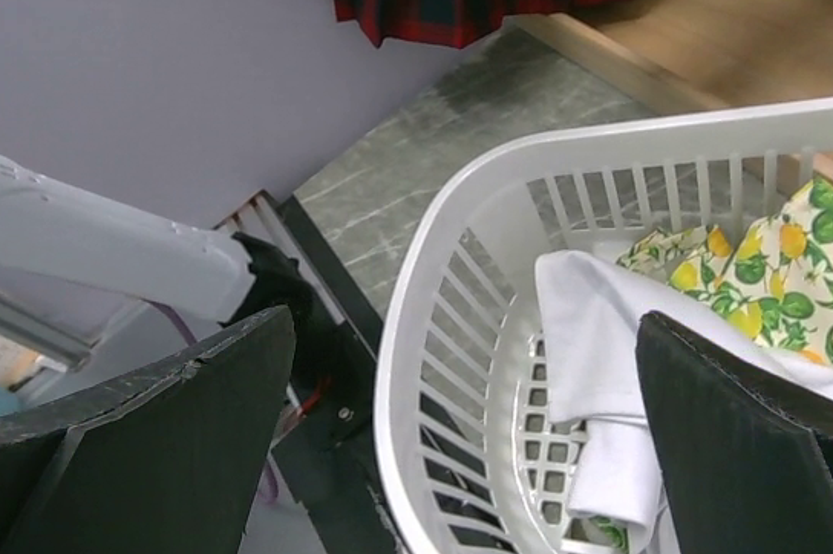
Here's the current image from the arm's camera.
**Considering only the vertical axis of the image, is the white slatted basket at [475, 462] down or up from the lemon-print cloth at [832, 283]?**
down

**Vertically in the image, from the white cloth at [594, 302] to the white slatted basket at [475, 462]: up or down?**
down

**Which direction, right or left, gets the lemon-print cloth at [832, 283] over to the white cloth at [594, 302]?**
left

**In the picture, would the white slatted basket at [475, 462] be moved right or left to get to the lemon-print cloth at [832, 283]?**
right

